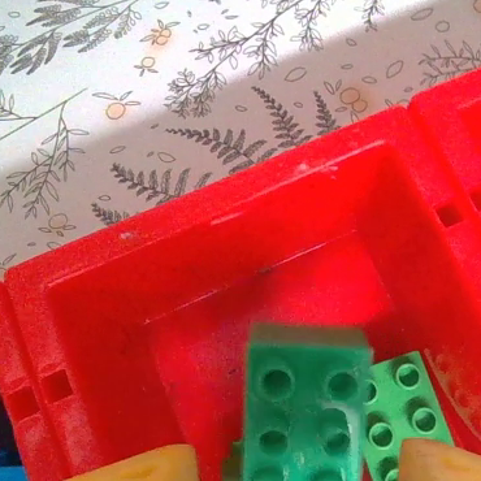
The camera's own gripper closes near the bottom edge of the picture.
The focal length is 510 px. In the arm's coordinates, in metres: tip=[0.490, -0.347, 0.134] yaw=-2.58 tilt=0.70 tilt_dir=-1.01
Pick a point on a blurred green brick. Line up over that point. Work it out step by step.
Blurred green brick: at (304, 456)
Where the gripper would land: (298, 458)
Error right in the image ≈ 0.001 m
Error up in the image ≈ 0.000 m
Image right, in the arm's axes = (cos(yaw), sin(yaw)) = (cos(-2.58), sin(-2.58)) = (-0.846, -0.533)
Image up, in the arm's axes = (-sin(yaw), cos(yaw)) = (0.533, -0.846)
Move = error right · image right + error up · image up = 0.001 · (-0.846, -0.533) + 0.000 · (0.533, -0.846) = (-0.001, -0.001) m
New position = tip + move = (0.490, -0.347) + (-0.001, -0.001) = (0.489, -0.348) m
Distance to move = √((-0.001)² + (-0.001)²) = 0.001 m
Already lined up (within 0.02 m)? 0.001 < 0.02, so yes
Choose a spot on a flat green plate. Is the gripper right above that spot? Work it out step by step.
Flat green plate: at (408, 425)
Where the gripper would land: (298, 458)
Error right in the image ≈ 0.040 m
Error up in the image ≈ 0.005 m
Image right, in the arm's axes = (cos(yaw), sin(yaw)) = (cos(-2.58), sin(-2.58)) = (-0.846, -0.533)
Image up, in the arm's axes = (-sin(yaw), cos(yaw)) = (0.533, -0.846)
Move = error right · image right + error up · image up = 0.040 · (-0.846, -0.533) + 0.005 · (0.533, -0.846) = (-0.031, -0.026) m
New position = tip + move = (0.490, -0.347) + (-0.031, -0.026) = (0.459, -0.373) m
Distance to move = √((-0.031)² + (-0.026)²) = 0.040 m
Lined up (within 0.02 m)? 0.040 ≥ 0.02, so no
